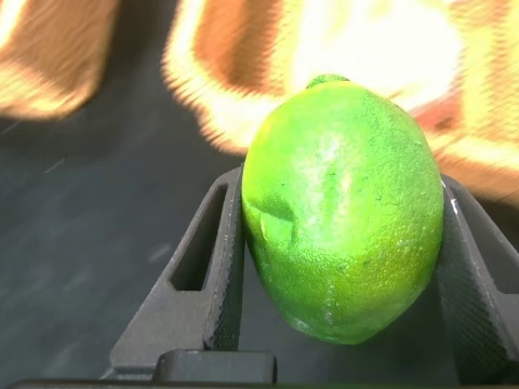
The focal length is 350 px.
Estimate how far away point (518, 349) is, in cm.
6.6
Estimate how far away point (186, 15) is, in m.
0.16
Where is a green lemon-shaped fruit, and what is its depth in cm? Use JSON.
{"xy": [342, 187], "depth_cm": 8.5}
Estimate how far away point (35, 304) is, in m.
0.20
